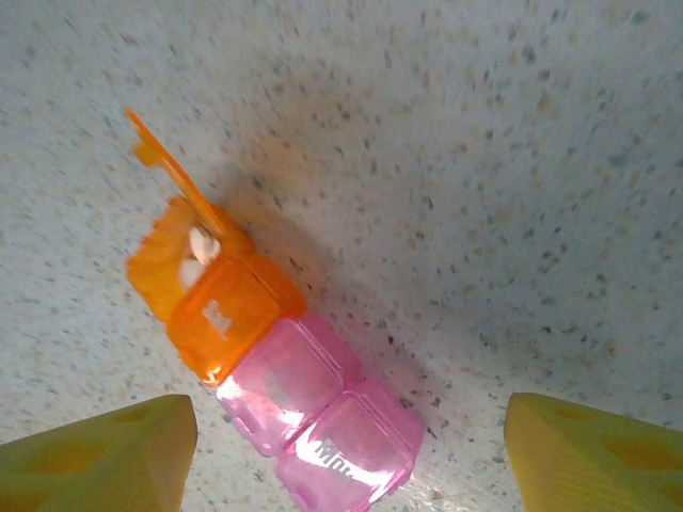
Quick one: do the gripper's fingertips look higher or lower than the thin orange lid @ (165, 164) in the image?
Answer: In the image, the gripper's fingertips appear lower than the thin orange lid @ (165, 164).
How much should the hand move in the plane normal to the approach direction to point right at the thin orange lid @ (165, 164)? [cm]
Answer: You'd move 4.6 centimetres to the left and 4.8 centimetres up.
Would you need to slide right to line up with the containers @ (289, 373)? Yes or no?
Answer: No.
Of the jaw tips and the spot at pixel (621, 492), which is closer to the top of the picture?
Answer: The jaw tips are closer to the top edge than the spot at pixel (621, 492).
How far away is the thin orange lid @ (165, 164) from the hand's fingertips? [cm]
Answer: That's about 7.5 centimetres.
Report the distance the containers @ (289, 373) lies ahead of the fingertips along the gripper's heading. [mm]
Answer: It's 30 millimetres.
